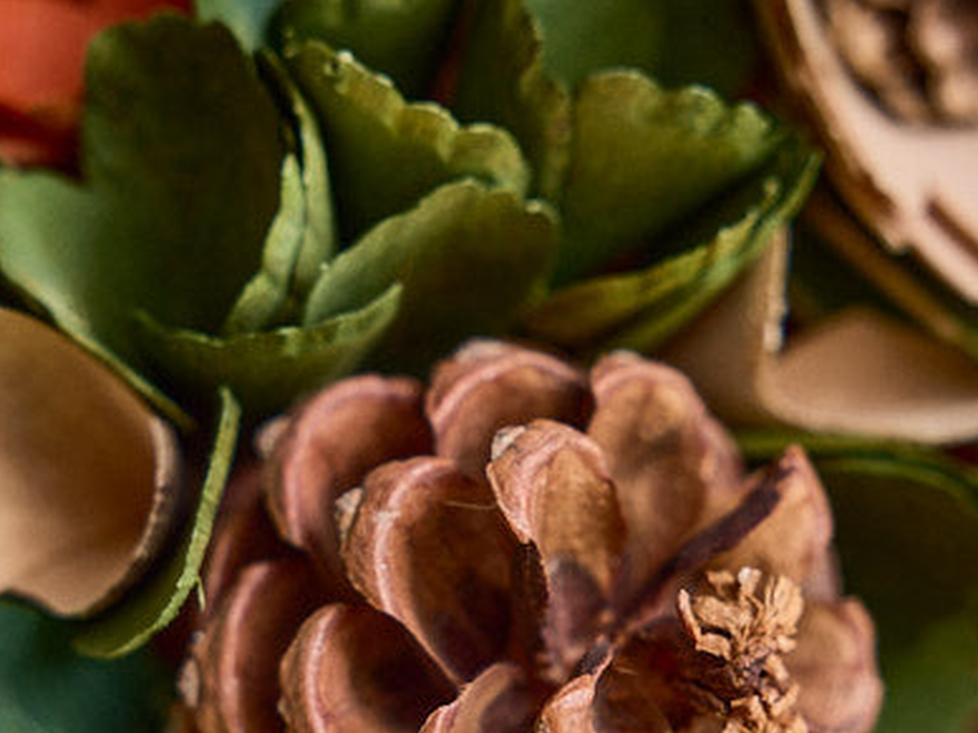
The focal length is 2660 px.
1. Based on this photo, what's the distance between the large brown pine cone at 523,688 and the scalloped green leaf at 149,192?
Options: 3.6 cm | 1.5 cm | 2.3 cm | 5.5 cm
5.5 cm
